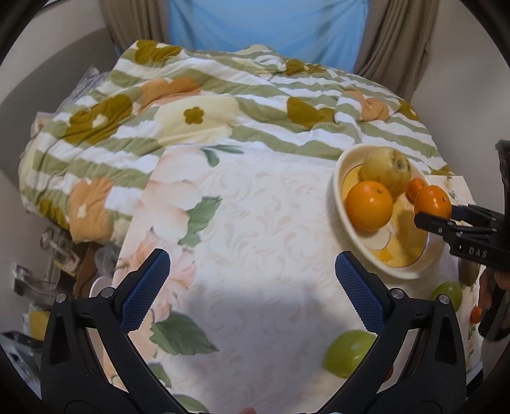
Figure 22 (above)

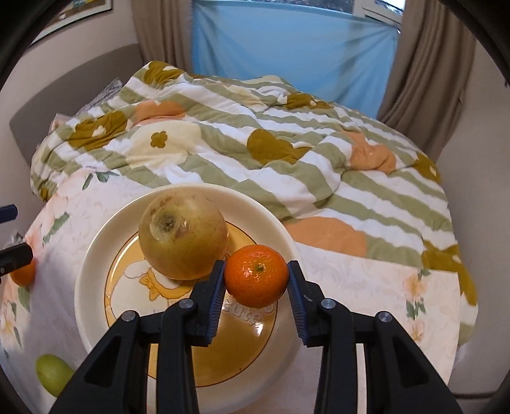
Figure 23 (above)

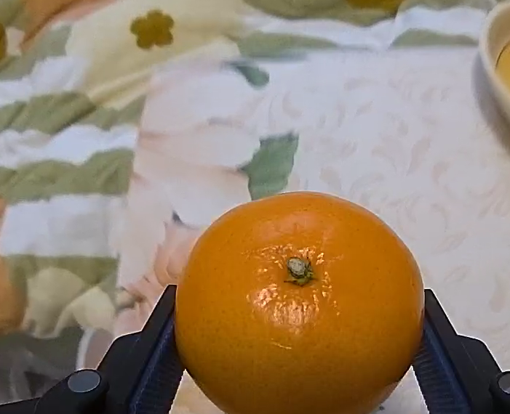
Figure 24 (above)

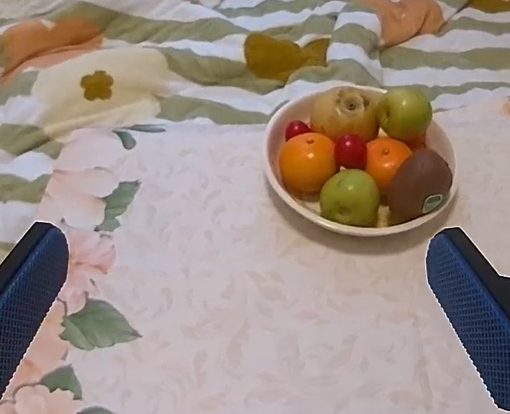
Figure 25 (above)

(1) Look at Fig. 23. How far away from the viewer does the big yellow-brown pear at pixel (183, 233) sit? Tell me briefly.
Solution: Close to 0.120 m.
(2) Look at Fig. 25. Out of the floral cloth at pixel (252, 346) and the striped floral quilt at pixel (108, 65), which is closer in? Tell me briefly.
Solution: The closer one is the floral cloth.
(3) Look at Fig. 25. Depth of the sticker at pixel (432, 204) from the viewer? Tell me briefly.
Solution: Estimated at 0.366 m.
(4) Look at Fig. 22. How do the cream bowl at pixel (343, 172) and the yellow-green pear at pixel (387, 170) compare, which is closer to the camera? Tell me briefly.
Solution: The nearer one is the yellow-green pear.
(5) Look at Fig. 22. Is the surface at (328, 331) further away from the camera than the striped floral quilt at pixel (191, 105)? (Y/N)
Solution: N
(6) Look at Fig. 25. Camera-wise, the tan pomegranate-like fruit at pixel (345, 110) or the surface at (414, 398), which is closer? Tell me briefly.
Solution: That would be the surface at (414, 398).
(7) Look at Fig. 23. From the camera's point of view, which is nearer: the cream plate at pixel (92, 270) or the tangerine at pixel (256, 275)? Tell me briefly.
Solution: It looks like the tangerine is nearer.
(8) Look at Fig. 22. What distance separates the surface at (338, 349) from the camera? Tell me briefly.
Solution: It's 0.117 m away.
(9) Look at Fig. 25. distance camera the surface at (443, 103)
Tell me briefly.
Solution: It's roughly 0.743 m from the lens.
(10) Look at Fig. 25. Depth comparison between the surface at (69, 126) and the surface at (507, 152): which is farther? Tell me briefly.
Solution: The surface at (69, 126).
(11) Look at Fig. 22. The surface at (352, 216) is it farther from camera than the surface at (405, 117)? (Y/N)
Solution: N
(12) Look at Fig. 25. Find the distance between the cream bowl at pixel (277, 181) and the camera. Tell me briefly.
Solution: 0.403 m or so.
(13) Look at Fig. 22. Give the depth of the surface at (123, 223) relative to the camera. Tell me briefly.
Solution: I'd say 0.415 m.
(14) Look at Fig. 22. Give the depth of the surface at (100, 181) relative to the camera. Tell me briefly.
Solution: Looks like 0.466 m.
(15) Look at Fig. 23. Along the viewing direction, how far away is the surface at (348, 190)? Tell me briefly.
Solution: About 0.507 m from the camera.
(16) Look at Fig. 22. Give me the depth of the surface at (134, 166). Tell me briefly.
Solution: Roughly 0.493 m from the viewpoint.
